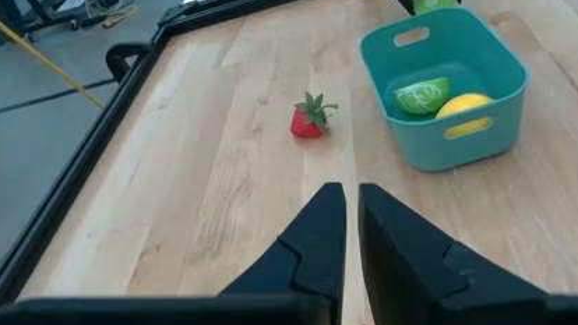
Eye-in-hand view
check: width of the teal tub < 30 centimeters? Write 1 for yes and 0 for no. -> 1
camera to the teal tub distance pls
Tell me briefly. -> Roughly 31.9 centimeters.
